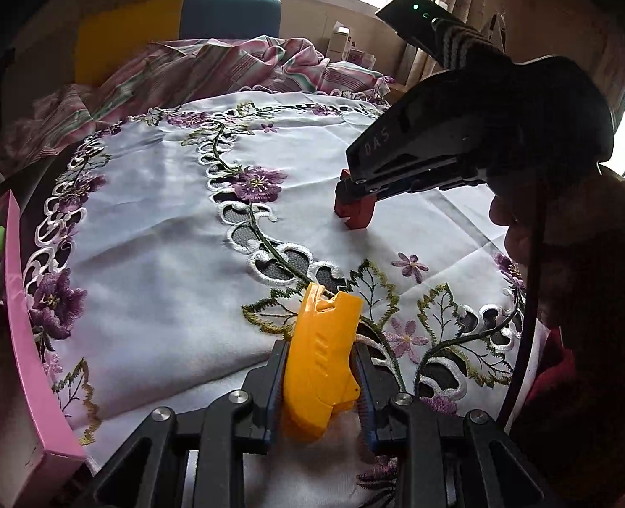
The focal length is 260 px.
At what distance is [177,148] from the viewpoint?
0.253 m

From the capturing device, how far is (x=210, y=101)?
0.371 m

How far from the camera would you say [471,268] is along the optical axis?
19.9cm

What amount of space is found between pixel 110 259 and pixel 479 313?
26.9 centimetres

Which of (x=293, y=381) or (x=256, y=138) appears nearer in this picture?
(x=293, y=381)

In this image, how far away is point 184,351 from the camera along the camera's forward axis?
0.359 feet

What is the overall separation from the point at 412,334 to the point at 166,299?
0.480 feet

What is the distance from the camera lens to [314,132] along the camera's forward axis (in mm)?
341

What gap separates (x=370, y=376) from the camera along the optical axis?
0.088 metres

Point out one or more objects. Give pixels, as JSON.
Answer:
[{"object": "pink box", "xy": [27, 348]}]

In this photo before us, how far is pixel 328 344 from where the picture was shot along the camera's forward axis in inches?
4.07

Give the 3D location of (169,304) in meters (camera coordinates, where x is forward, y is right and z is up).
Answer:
(0.127, -0.080, -0.026)

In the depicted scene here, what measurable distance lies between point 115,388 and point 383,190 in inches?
8.27

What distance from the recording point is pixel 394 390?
7.9 centimetres

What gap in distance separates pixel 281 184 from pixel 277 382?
183 mm

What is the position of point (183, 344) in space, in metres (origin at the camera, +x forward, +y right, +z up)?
(0.112, -0.065, -0.044)

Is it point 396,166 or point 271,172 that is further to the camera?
point 271,172

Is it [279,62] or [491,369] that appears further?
[279,62]
